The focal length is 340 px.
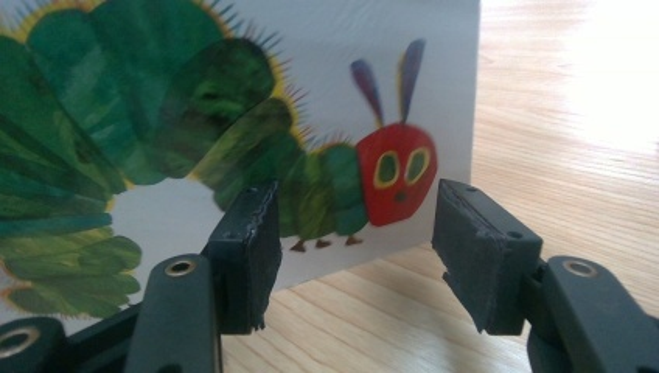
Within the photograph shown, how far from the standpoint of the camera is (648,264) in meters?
0.112

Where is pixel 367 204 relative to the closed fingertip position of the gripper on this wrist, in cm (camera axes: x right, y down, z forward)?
(0.6, 0.0, 1.5)

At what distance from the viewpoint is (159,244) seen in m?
0.094

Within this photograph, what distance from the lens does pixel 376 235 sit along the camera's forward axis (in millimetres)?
137

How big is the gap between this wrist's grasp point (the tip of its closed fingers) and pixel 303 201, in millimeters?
19

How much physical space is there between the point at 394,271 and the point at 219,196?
0.076 m

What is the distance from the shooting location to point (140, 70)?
0.288 feet

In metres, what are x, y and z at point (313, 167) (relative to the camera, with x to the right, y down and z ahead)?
(-0.005, -0.006, 0.114)

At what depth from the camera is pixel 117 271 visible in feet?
0.306

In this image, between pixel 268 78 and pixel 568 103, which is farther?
pixel 568 103

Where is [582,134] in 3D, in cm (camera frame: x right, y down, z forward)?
(12.0, -2.4, 15.9)

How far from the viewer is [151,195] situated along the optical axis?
100mm

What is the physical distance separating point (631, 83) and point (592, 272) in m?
0.172

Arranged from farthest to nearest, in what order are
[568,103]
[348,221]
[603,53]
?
[603,53] > [568,103] > [348,221]

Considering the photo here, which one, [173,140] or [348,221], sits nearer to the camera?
[173,140]

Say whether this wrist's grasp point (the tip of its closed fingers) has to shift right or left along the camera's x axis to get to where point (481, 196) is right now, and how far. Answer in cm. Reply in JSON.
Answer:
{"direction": "right", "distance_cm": 3.0}

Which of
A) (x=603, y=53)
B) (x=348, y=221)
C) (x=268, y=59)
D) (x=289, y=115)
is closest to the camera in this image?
(x=268, y=59)

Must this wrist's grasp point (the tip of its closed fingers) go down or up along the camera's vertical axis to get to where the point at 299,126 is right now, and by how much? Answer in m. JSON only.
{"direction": "up", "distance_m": 0.025}

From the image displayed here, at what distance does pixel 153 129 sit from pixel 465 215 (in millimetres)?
86

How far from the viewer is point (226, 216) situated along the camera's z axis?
7.7 centimetres

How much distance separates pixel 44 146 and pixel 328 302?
0.101 m

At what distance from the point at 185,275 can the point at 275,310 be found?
7.8cm

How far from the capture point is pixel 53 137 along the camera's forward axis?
0.075m

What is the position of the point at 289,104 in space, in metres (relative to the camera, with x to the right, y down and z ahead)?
(-0.011, -0.023, 0.097)

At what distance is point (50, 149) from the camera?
0.249ft
